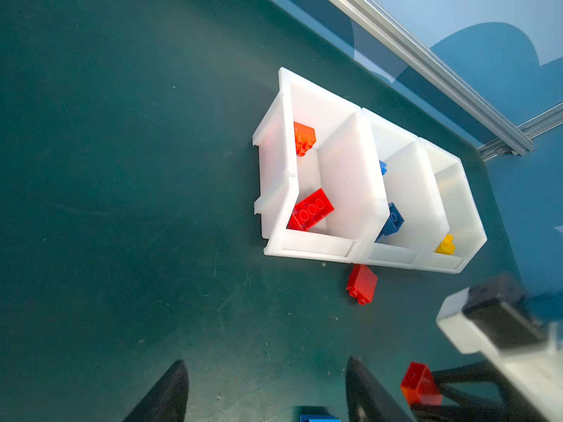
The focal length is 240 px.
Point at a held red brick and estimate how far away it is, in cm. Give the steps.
Location: (421, 384)
Endpoints: (403, 393), (433, 380)
Size in the image = √((433 - 403)² + (393 - 380)²) = 33 px
True size ≈ 3.1 cm
Distance from the camera = focal length · true size / size in the image = 240 · 3.1 / 33 = 22.5 cm
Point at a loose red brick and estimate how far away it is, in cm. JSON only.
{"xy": [361, 284], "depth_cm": 29.3}
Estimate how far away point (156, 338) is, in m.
0.19
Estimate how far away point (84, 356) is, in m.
0.17
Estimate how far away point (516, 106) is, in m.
0.62
